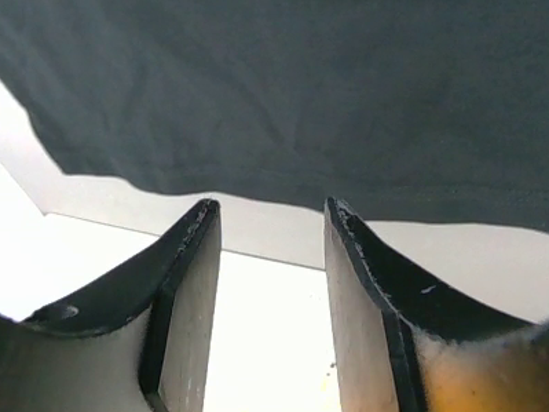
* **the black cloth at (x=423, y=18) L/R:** Right.
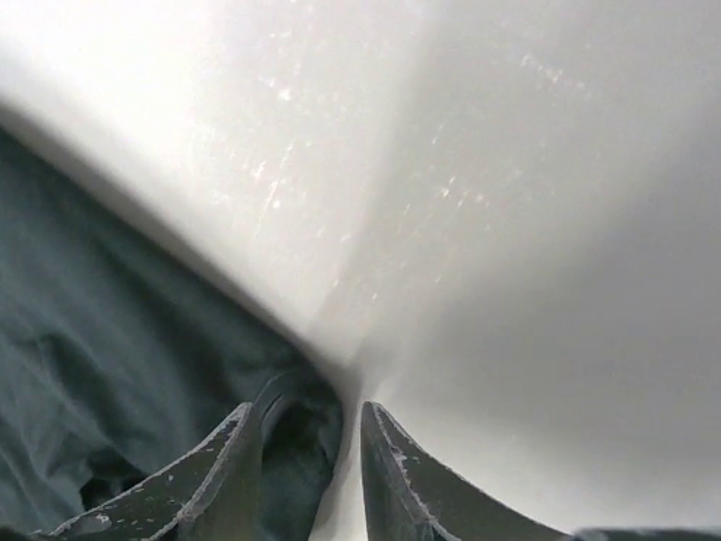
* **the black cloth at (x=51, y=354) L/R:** Left.
